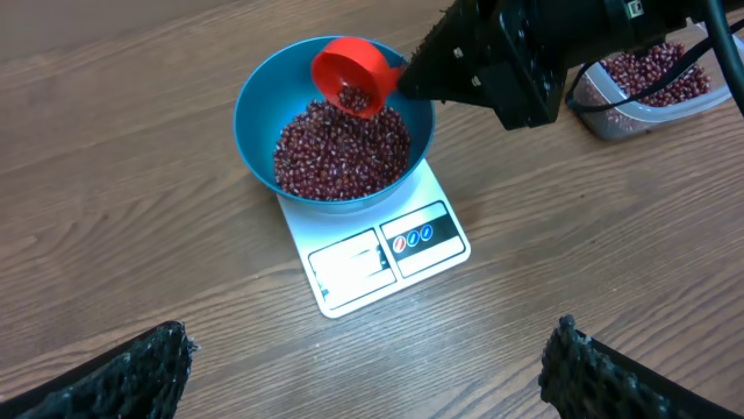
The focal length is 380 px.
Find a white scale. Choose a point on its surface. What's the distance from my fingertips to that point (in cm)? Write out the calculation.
Where the fingertips would meet: pixel (370, 344), depth: about 9.5 cm
White scale: pixel (376, 249), depth: about 35.5 cm
Ahead = object depth - fingertip depth = 35.5 - 9.5 = 26.0 cm
Right of the fingertips: about 0.3 cm
Down from the fingertips: about 0.3 cm
Distance = sqrt(ahead^2 + right^2 + down^2) = sqrt(26.0^2 + 0.3^2 + 0.3^2) = 26.0 cm
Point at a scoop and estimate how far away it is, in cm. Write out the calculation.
Location: (350, 64)
Opposite edges: (321, 50), (387, 99)
Span in the image = sqrt((387 - 321)^2 + (99 - 50)^2) = 82 px
Physical span: about 6.0 cm
Depth = focal length * physical span / span in the image = 380 * 6.0 / 82 = 27.8 cm
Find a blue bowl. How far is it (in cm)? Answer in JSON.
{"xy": [277, 93], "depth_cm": 35.6}
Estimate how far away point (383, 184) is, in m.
0.34
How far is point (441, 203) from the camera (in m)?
0.37
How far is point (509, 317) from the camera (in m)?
0.35
